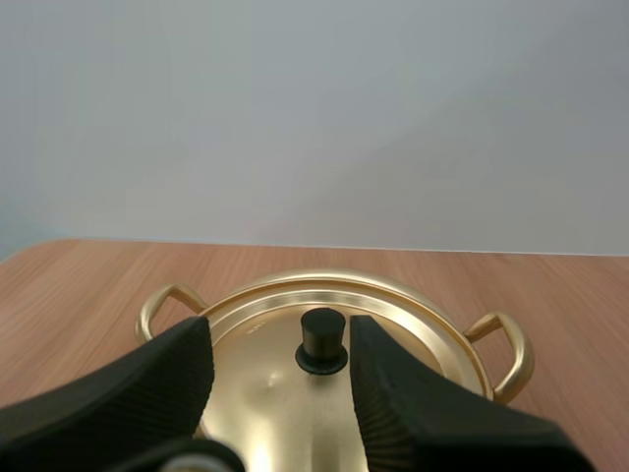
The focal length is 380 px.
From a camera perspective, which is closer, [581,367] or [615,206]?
[581,367]

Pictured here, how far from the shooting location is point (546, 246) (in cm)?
43.7

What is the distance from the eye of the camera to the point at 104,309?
34.5 centimetres

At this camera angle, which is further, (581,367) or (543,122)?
(543,122)

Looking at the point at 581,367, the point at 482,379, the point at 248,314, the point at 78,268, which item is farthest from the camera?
the point at 78,268

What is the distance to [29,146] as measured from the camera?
1.288 ft

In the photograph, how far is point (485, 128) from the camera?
14.66 inches

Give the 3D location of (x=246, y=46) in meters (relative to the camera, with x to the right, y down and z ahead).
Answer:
(-0.067, -0.169, 0.340)

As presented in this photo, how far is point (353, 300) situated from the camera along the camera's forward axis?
26.6 centimetres

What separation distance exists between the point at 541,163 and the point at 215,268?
0.35 metres

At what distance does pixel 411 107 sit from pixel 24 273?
0.42 metres

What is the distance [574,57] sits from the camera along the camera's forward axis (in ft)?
1.11

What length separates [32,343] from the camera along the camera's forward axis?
0.31 meters

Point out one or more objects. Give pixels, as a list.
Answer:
- loop handle [506,355]
- lid [393,325]

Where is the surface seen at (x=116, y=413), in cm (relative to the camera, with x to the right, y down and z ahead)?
(-3.8, 3.3, 7.0)

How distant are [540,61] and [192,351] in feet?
1.25

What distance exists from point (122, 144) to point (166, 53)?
106 mm

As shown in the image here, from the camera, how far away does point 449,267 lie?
1.359 feet
